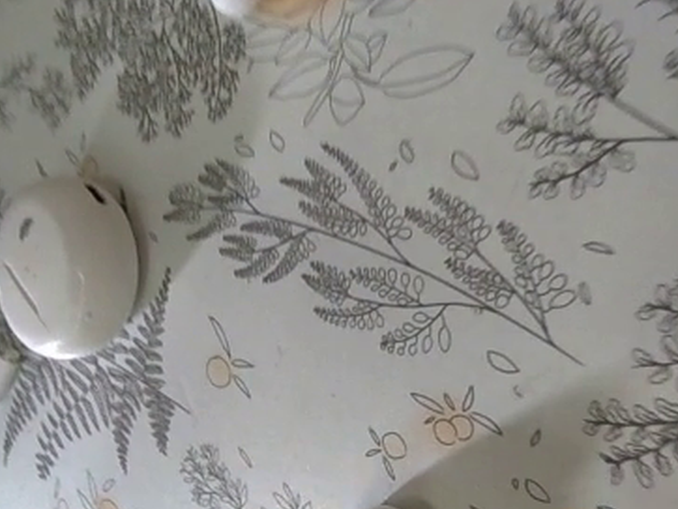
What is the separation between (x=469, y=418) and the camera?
138 millimetres

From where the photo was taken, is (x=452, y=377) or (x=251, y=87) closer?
(x=452, y=377)

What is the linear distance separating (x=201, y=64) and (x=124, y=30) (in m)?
0.033

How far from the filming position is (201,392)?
0.604 feet

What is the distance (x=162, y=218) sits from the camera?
191 mm

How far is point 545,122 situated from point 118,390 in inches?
5.48

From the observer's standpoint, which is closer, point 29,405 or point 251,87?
point 251,87

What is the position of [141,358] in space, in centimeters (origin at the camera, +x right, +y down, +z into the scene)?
(-5.3, 2.8, 19.8)

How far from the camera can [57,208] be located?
186 millimetres

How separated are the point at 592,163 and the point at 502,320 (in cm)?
3.2

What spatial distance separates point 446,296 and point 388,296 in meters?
0.013

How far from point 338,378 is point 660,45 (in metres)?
0.089

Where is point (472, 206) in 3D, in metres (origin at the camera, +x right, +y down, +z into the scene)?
(0.025, -0.009, 0.136)

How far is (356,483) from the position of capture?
0.155 m

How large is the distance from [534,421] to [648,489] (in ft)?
0.071

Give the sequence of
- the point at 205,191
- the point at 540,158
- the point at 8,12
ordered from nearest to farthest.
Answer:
1. the point at 540,158
2. the point at 205,191
3. the point at 8,12

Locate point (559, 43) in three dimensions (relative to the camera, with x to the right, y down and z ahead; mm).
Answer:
(38, -36, 125)

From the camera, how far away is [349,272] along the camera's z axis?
0.154 m

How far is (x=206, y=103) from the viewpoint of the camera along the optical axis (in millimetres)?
179

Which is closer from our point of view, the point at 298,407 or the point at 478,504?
the point at 478,504

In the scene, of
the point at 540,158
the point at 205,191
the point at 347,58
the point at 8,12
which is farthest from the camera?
the point at 8,12

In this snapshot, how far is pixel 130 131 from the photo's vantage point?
0.198m

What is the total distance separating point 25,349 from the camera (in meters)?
0.235
